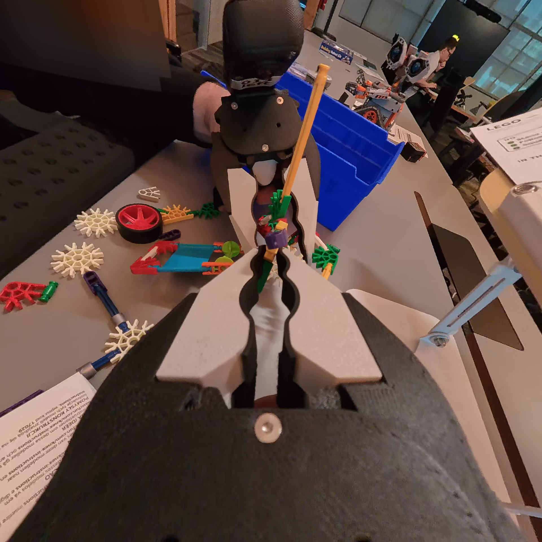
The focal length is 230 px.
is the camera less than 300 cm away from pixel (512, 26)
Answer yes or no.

No.

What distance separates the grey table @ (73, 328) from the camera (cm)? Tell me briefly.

That's 18.2 cm.

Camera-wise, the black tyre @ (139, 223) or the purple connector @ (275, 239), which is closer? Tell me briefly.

It's the purple connector.

